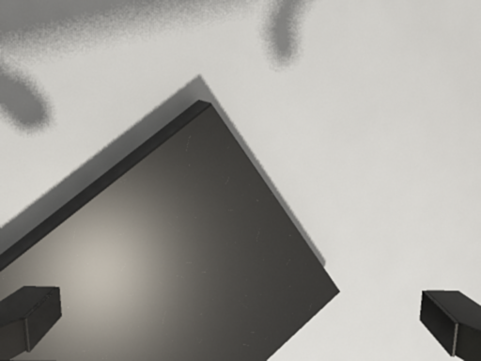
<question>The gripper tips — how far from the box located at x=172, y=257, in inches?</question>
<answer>roughly 3.1 in</answer>
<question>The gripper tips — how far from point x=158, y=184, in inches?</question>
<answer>roughly 3.0 in</answer>
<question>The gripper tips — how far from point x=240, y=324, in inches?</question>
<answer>roughly 4.2 in</answer>
